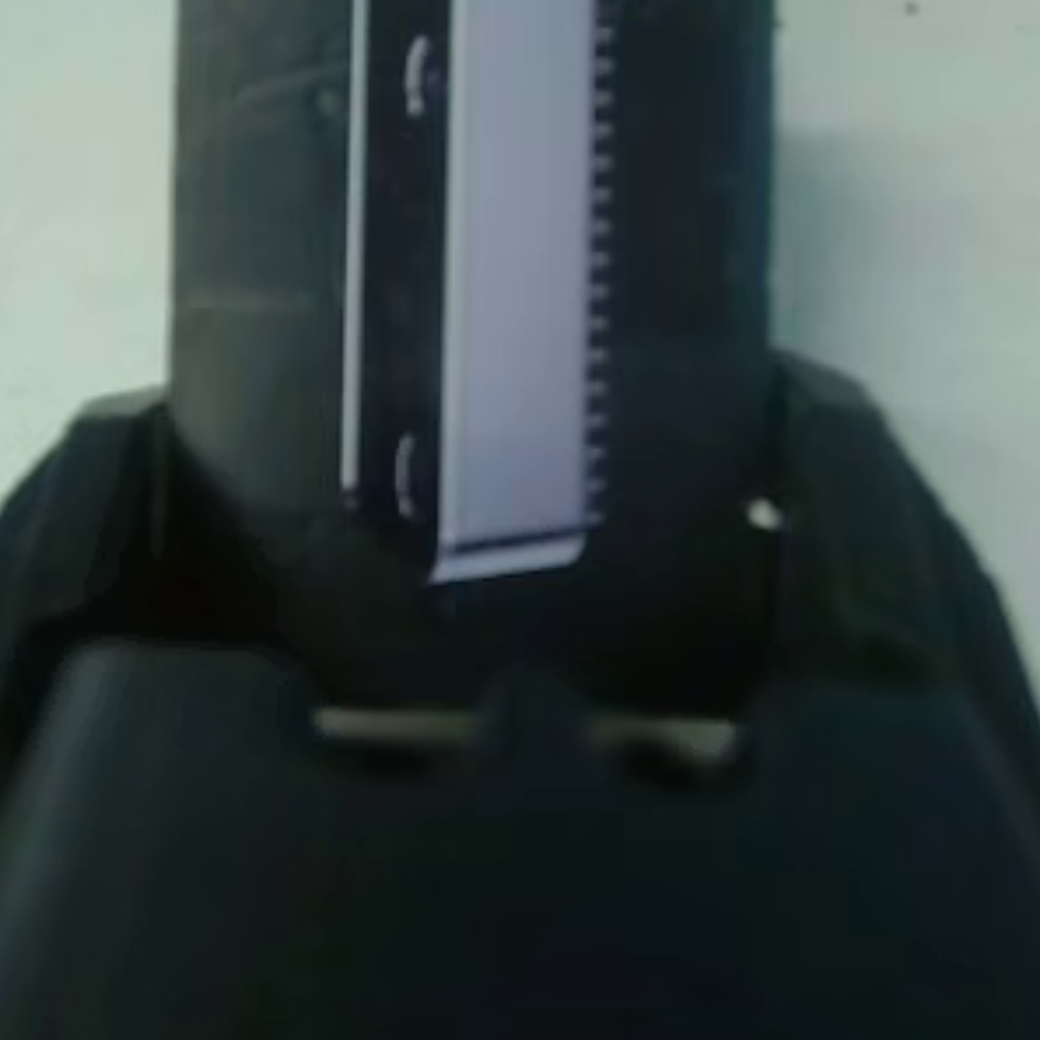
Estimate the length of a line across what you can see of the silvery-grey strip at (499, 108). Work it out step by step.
Physical size: about 1.3 cm
Edge pixels: (449, 107), (592, 110)
Size in pixels = sqrt((592 - 449)^2 + (110 - 107)^2) = 143 px
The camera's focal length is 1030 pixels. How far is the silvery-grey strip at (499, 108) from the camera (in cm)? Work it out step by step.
Depth = focal length * physical size / size in pixels = 1030 * 1.3 / 143 = 9.4 cm
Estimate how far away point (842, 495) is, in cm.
8.8
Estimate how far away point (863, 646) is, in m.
0.076
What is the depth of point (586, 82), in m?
0.090
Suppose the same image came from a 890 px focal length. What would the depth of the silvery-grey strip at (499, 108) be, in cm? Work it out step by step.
Depth = focal length * physical size / size in pixels = 890 * 1.3 / 143 = 8.1 cm
